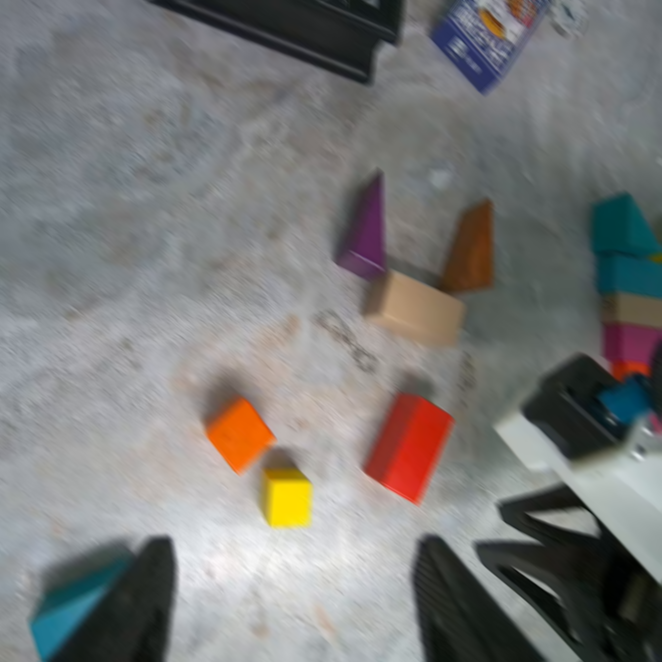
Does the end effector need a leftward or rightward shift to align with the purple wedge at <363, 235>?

The purple wedge at <363, 235>? right.

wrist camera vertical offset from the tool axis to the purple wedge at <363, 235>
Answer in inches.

Move 1.1 inches up.

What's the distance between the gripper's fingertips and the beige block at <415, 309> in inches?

Close to 7.5 inches.

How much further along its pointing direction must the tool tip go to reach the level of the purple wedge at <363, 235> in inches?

Roughly 7.3 inches ahead of the tips.

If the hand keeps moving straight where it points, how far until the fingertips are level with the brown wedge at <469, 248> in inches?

Approx. 8.2 inches.

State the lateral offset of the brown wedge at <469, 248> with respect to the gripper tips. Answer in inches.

My estimate is 4.9 inches right.

